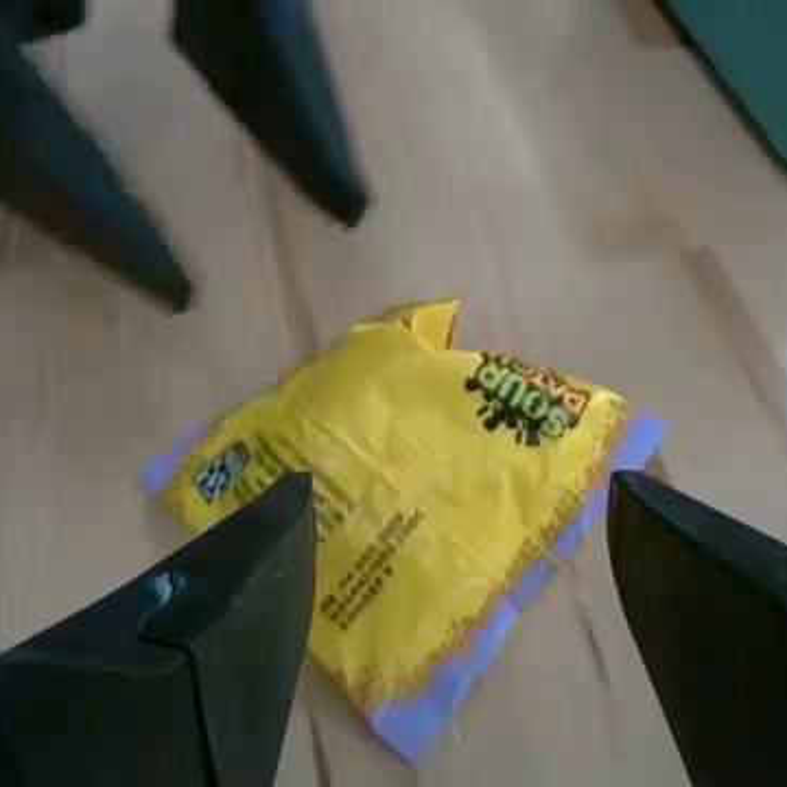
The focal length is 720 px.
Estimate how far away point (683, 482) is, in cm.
16.2
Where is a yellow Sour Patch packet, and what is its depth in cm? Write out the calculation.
Location: (457, 447)
Edges: (268, 393), (532, 592)
Size in the image = sqrt((532 - 268)**2 + (592 - 393)**2) = 331 px
Real size ~ 6.6 cm
Depth = focal length * real size / size in the image = 720 * 6.6 / 331 = 14.4 cm
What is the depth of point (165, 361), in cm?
16.3
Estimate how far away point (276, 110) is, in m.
0.150
